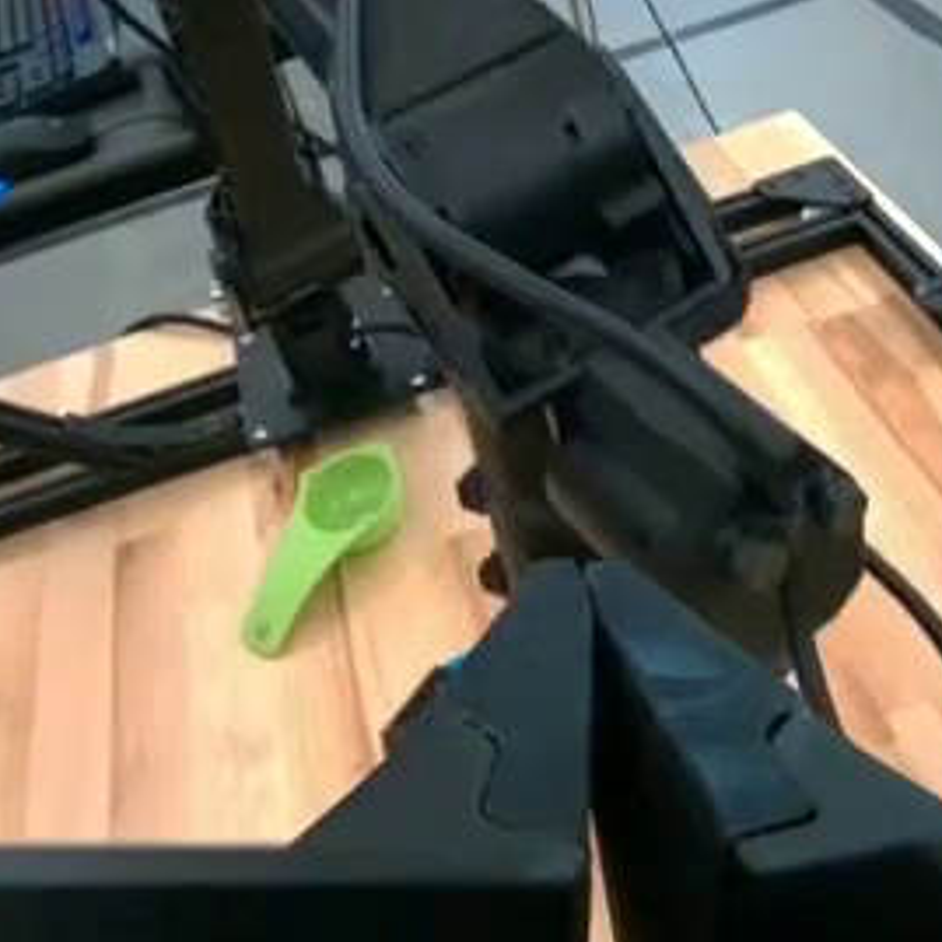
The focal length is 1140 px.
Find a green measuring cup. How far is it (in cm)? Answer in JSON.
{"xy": [355, 488], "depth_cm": 66.6}
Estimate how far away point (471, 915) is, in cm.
3.5
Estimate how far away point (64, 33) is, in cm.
114.5
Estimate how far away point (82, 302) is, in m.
2.376
